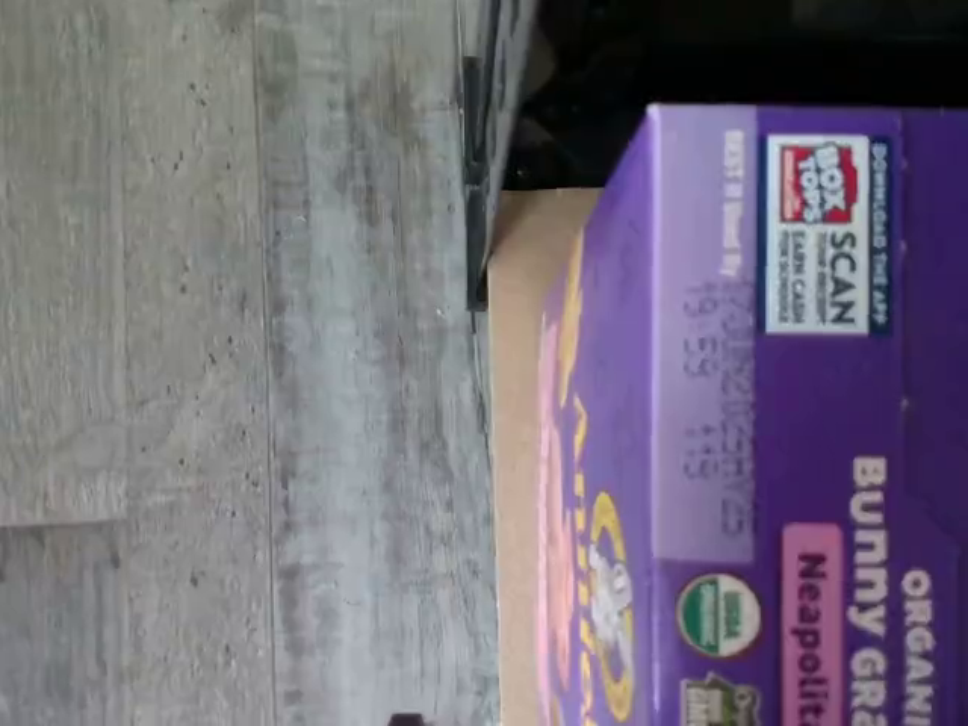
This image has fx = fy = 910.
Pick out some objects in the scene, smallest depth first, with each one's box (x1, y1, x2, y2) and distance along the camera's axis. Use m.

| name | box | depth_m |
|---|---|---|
| purple cracker box | [537, 106, 968, 726] | 0.112 |
| brown cardboard box | [489, 189, 599, 726] | 0.317 |

